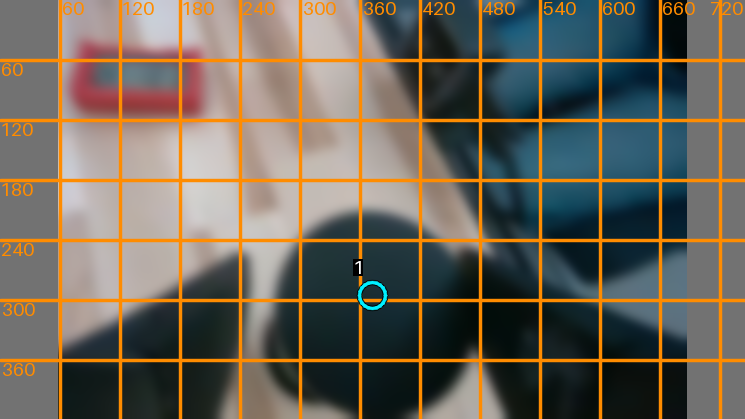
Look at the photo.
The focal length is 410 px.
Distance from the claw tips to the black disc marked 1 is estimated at sixteen millimetres.
